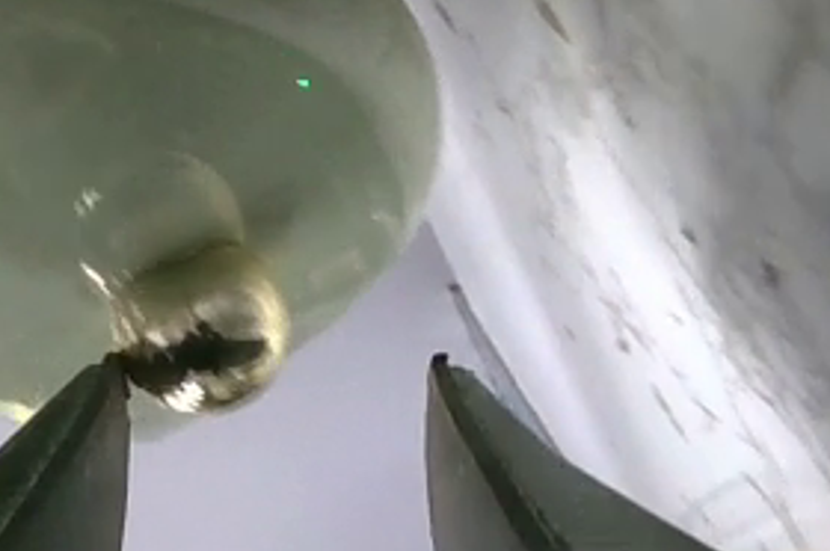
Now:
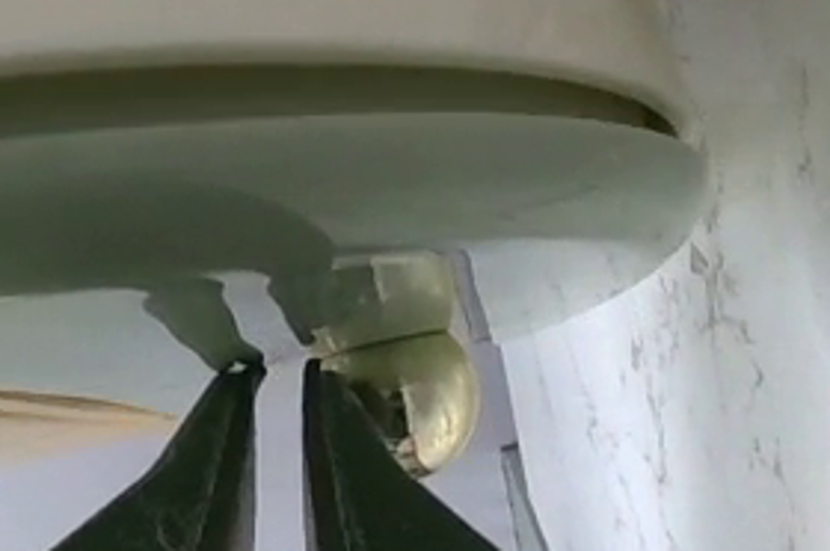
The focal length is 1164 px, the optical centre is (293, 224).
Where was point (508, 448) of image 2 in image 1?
[454, 287]
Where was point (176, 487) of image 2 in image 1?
on the gripper
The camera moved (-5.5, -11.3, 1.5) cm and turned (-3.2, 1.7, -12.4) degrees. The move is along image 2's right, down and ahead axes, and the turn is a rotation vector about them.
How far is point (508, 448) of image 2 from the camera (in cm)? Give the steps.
Same point in image 1: (454, 287)
Lens distortion: small
Corrected for the turn = (454, 287) rotated by (3.2, -1.7, 12.4) degrees = (409, 252)
Disparity in y = 252 - 448 = -196 px
Pixels from centre = 252 - 224 = 28 px
Depth = (focal length × move down - pixels from centre × move ahead) / disparity = (1164 × (-11.3) - 28 × 1.5) / (-196) = (-13153.2 - 42) / (-196) = -13195.2 / (-196) = 67.3 cm
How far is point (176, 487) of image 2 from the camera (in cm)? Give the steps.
Same point in image 1: it moves with the camera, so can't triangulate
Depth ≈ 10.1 cm
